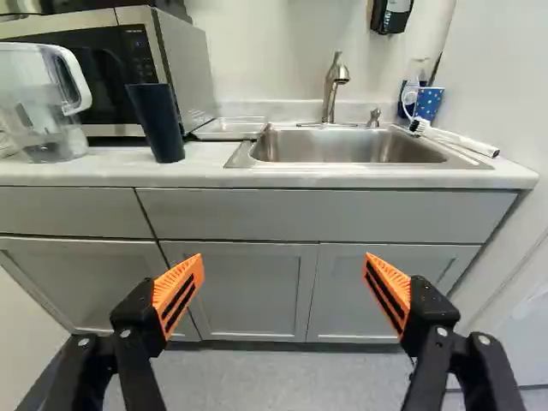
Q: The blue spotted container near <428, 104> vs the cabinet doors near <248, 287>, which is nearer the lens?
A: the cabinet doors
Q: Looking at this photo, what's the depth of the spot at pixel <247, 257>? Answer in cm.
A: approx. 53.4 centimeters
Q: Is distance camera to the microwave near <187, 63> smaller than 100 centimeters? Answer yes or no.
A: yes
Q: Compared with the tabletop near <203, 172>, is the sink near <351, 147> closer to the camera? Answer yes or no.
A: no
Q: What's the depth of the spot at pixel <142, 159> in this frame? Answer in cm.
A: approx. 49.2 centimeters
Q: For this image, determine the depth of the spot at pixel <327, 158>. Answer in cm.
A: approx. 81.5 centimeters
